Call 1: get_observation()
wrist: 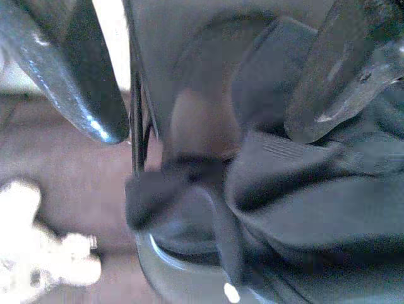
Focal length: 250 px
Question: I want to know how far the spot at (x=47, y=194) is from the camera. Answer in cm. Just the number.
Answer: 58.0

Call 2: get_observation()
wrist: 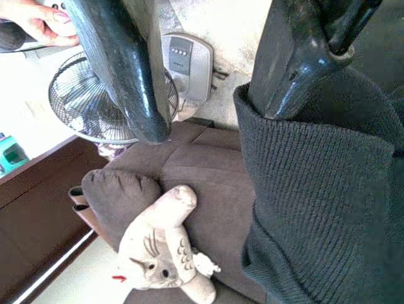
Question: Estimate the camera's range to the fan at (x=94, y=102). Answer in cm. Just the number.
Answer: 75.8

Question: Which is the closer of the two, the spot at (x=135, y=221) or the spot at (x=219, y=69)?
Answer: spot at (x=135, y=221)

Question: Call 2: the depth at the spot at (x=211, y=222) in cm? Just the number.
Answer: 68.3

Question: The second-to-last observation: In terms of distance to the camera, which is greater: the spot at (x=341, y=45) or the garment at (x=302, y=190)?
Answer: garment at (x=302, y=190)

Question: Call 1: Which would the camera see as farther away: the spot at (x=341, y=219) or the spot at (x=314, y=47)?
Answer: spot at (x=341, y=219)

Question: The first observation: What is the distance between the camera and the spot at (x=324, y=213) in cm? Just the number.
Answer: 10.5

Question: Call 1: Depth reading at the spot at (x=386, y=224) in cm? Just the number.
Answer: 10.2

